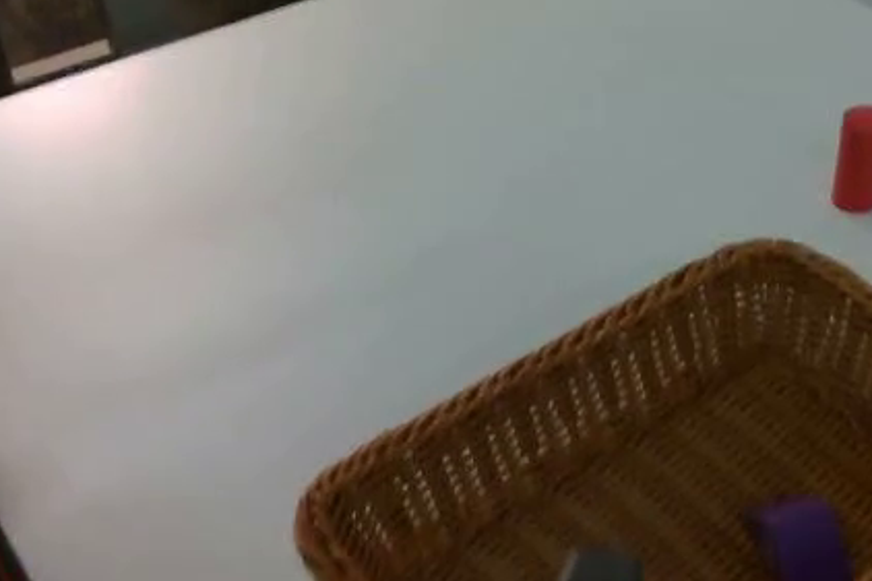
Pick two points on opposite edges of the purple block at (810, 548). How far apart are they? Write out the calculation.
Real span ≈ 3.3 cm
Endpoints: (769, 568), (841, 535)
Apparent span = √((841 - 769)² + (568 - 535)²) = 79 px
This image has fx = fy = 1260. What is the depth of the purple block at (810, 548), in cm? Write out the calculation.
Depth = focal length · real span / apparent span = 1260 · 3.3 / 79 = 52.6 cm
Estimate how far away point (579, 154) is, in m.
0.829
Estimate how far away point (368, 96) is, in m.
0.886
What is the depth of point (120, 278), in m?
0.726
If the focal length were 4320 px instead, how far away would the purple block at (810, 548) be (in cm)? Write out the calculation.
Depth = focal length · real span / apparent span = 4320 · 3.3 / 79 = 180.5 cm
